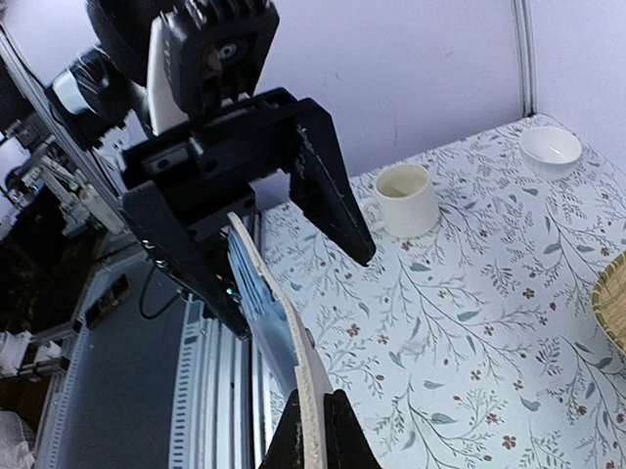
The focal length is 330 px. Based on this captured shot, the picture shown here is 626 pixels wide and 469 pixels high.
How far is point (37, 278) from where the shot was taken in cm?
258.5

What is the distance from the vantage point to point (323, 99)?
64.4 cm

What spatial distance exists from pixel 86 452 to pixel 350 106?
0.870 m

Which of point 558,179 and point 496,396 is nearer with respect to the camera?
point 496,396

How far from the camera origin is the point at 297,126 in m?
0.165

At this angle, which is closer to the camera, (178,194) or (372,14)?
(178,194)

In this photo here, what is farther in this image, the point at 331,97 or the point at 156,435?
the point at 331,97

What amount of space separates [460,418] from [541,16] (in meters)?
0.738

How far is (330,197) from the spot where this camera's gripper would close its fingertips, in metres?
0.108

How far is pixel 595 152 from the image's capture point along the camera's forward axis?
484 mm

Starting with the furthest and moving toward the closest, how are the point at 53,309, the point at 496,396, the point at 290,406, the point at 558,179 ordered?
1. the point at 53,309
2. the point at 558,179
3. the point at 496,396
4. the point at 290,406

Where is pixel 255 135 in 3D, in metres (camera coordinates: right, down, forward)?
(-0.029, -0.049, 0.160)

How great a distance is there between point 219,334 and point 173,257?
1.439 feet

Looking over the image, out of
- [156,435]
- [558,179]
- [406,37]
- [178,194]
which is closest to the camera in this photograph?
[178,194]

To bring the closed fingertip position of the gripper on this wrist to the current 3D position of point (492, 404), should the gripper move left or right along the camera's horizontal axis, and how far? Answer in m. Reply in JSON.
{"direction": "right", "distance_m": 0.201}

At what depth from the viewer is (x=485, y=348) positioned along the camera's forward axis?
1.172 ft

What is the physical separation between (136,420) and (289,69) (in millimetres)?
701

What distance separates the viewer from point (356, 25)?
0.548 meters

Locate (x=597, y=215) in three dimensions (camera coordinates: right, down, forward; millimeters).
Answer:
(457, -28, 403)

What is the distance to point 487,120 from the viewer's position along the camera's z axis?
70.3 cm

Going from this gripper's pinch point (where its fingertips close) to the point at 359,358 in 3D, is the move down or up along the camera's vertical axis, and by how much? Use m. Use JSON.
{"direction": "down", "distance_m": 0.113}

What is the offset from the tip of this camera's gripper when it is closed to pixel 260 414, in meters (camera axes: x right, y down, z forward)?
(-0.074, 0.195, 0.309)

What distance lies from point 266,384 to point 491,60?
0.774m

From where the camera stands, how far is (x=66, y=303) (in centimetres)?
230.2

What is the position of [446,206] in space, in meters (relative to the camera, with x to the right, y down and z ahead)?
(0.229, -0.045, 0.545)

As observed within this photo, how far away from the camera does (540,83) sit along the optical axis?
23.33 inches

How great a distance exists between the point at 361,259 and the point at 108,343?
0.690 meters
